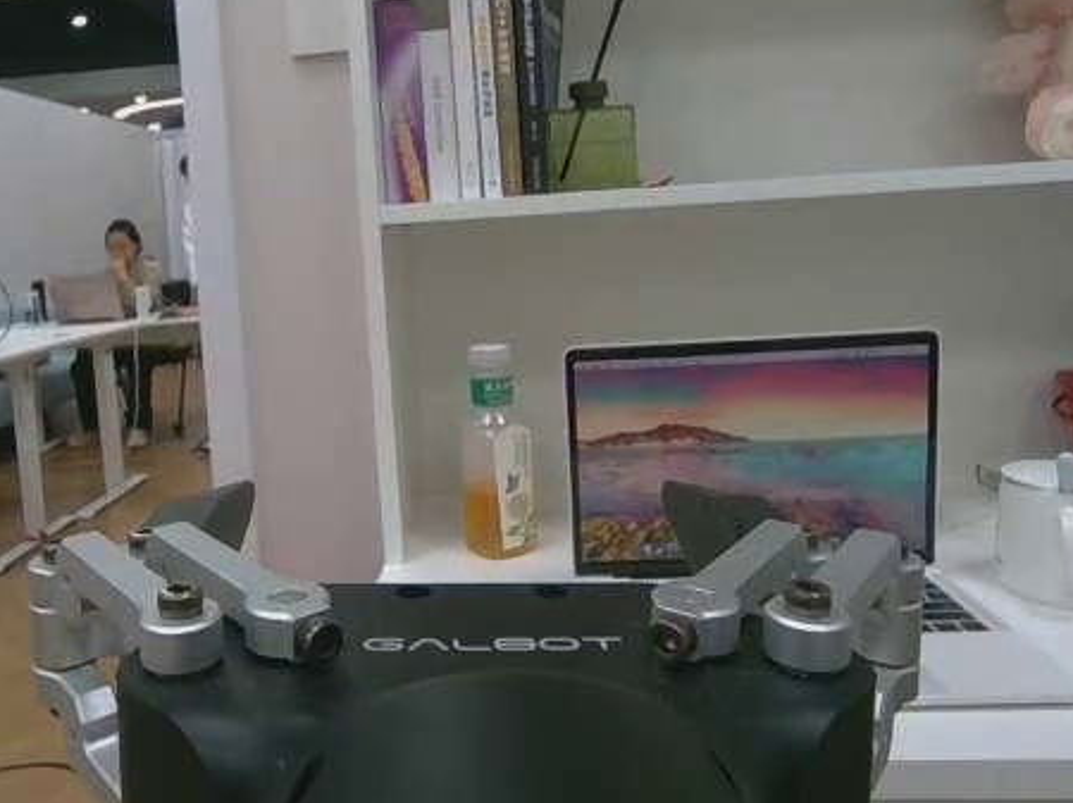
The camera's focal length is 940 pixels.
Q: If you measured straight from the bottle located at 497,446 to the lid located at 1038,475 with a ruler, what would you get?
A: 18 in
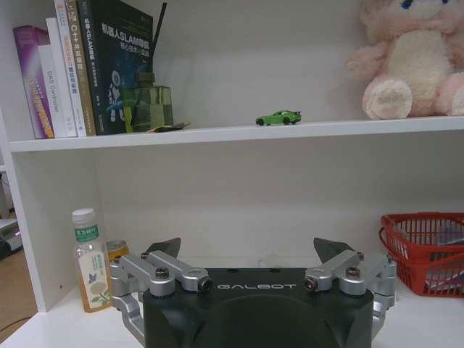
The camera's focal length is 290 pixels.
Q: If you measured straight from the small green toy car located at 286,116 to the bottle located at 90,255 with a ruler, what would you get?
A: 18 in
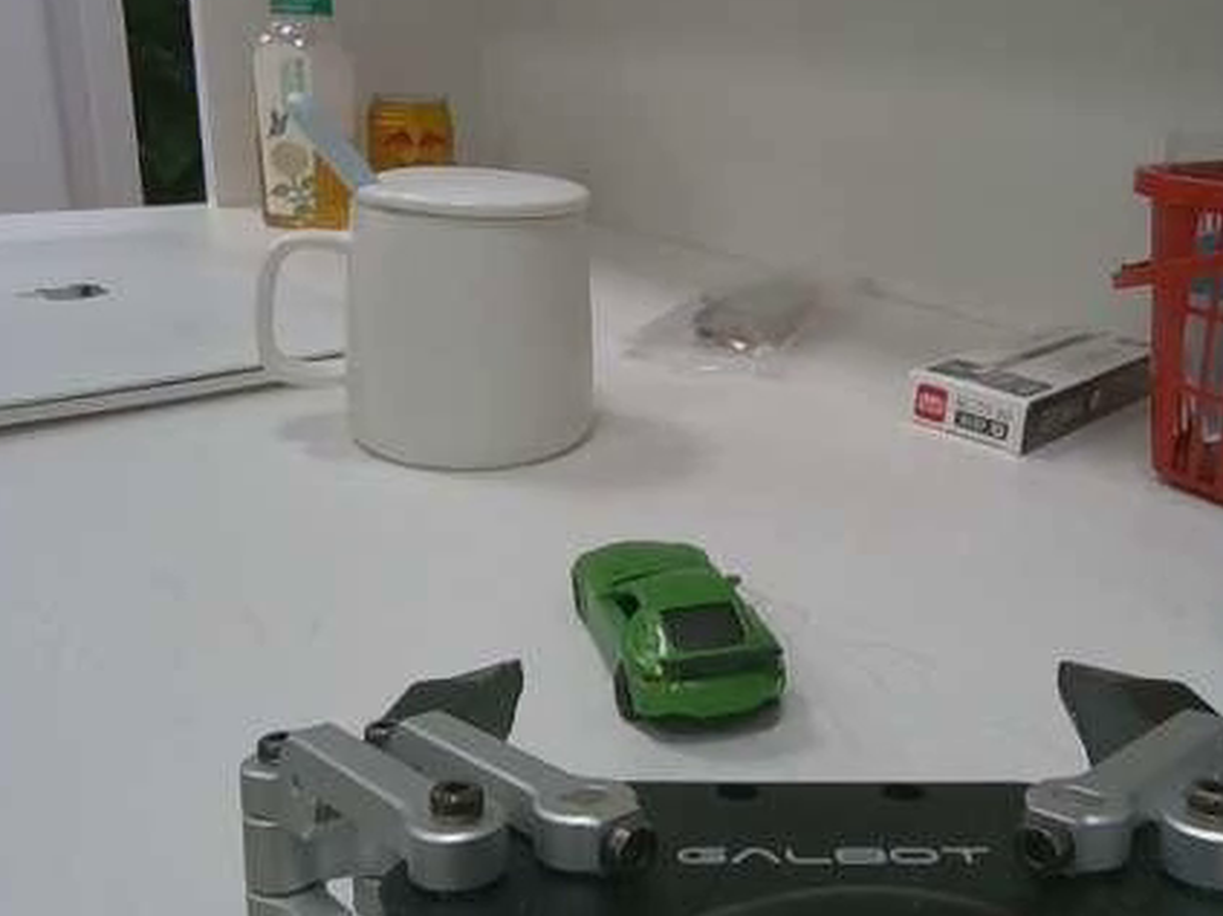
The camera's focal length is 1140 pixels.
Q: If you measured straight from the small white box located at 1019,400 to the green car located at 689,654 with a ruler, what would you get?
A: 9 in
